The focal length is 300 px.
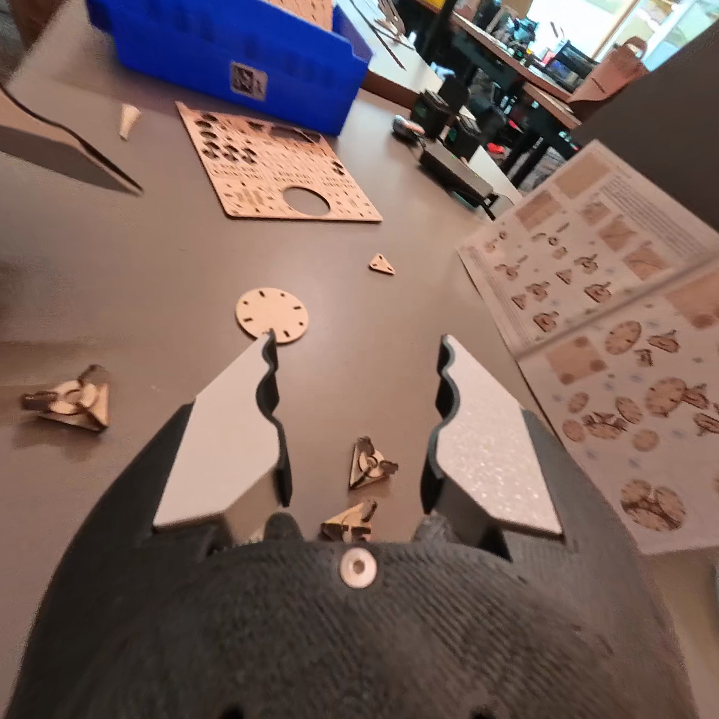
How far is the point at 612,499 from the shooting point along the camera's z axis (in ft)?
0.81

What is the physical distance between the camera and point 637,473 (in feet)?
0.79

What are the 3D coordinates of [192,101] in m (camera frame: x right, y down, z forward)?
(-0.195, -0.301, 0.352)

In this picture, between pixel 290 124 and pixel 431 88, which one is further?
pixel 431 88

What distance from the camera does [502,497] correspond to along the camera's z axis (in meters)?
0.07

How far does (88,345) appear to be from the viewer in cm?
17.1

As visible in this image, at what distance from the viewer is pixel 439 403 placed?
0.11 m

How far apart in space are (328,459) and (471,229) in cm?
42.1

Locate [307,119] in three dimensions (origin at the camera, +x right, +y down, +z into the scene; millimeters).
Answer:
(-73, -334, 419)

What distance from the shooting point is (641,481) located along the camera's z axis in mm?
238

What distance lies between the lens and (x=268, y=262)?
261 mm

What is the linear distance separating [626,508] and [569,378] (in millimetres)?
110

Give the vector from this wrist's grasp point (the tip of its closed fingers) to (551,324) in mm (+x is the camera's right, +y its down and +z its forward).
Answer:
(192, -20, 149)

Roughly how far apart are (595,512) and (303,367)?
0.595 feet

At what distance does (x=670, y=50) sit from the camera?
13.823ft

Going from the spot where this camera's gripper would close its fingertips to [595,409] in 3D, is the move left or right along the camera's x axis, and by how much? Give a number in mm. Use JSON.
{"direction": "right", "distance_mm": 207}

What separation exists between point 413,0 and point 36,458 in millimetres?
4723

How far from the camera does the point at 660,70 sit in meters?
0.30

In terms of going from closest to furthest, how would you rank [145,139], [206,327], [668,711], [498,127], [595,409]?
[668,711] → [206,327] → [595,409] → [145,139] → [498,127]

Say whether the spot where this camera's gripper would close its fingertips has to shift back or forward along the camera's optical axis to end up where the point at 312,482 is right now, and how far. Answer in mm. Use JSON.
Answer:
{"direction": "forward", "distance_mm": 25}

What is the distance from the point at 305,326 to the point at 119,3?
0.38 meters

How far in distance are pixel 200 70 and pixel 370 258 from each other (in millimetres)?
302

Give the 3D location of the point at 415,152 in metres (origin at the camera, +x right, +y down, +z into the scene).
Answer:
(0.101, -0.375, 0.547)

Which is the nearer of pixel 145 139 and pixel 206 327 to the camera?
pixel 206 327

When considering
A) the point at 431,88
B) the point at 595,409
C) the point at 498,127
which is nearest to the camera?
the point at 595,409

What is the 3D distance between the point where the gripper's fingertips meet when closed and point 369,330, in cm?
11.1

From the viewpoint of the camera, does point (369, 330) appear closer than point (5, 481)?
No
